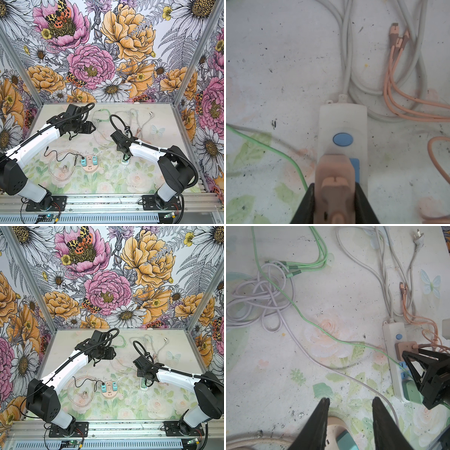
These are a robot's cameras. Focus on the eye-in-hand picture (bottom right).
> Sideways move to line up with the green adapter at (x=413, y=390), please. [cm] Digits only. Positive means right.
14.1
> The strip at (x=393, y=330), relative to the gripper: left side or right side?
right
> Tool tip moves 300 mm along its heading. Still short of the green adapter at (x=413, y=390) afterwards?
No
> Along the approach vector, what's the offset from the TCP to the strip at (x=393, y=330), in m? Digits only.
0.225
